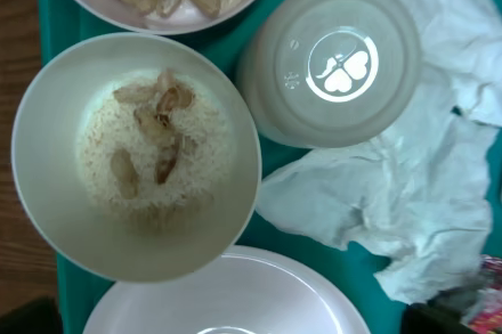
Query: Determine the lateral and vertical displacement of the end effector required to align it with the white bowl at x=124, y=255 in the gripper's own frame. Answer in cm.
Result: left by 5.7 centimeters, then down by 4.9 centimeters
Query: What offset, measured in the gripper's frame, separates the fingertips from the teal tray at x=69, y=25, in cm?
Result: left by 8.9 centimeters, then up by 6.3 centimeters, then forward by 15.0 centimeters
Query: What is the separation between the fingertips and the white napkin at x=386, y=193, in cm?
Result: 13.5 centimeters
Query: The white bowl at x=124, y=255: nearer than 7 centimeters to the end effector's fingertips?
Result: nope
